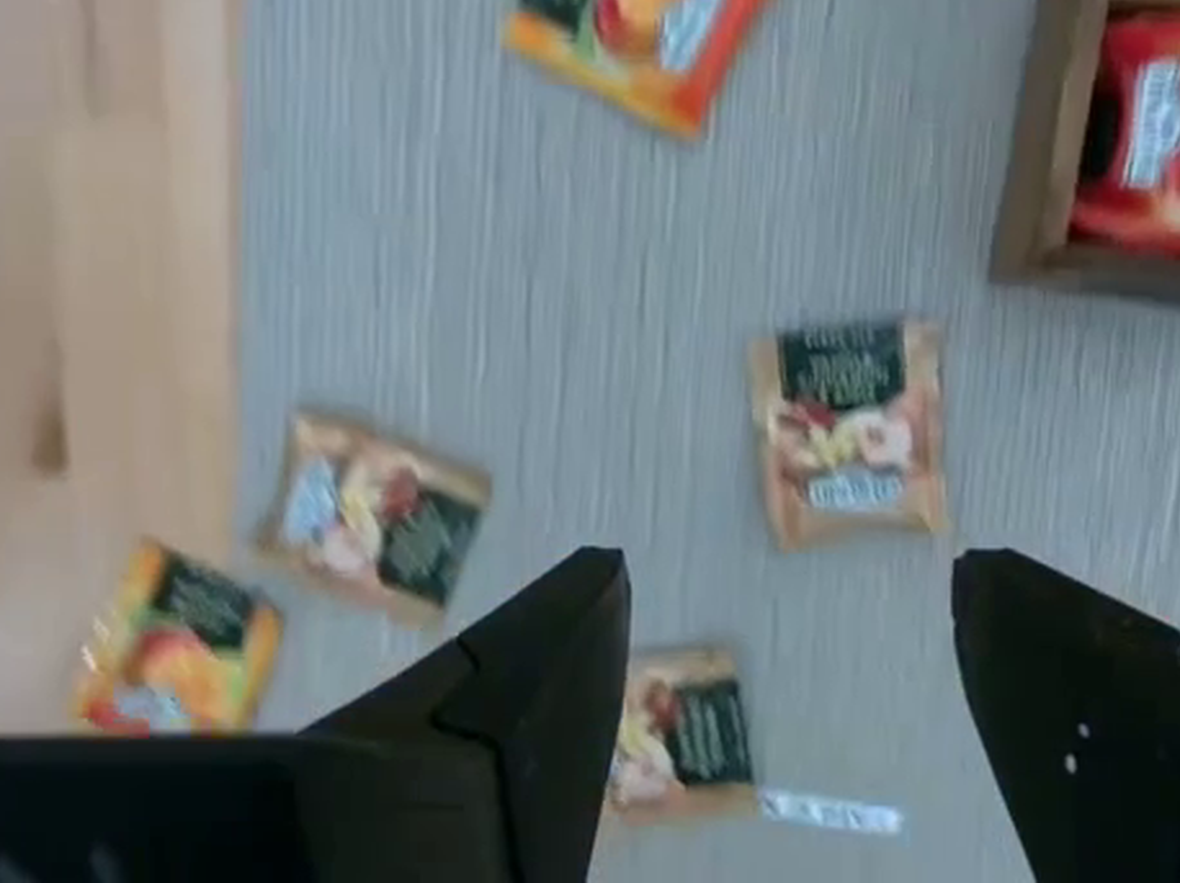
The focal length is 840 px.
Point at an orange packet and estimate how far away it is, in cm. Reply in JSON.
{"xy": [647, 27], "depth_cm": 29.3}
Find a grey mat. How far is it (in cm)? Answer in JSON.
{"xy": [477, 266], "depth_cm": 30.6}
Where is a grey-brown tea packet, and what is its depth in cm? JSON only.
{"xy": [854, 433], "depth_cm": 30.3}
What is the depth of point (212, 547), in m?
0.322
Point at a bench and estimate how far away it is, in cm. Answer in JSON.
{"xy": [37, 266], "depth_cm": 31.5}
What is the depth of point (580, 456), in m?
0.311
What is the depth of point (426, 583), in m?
0.317
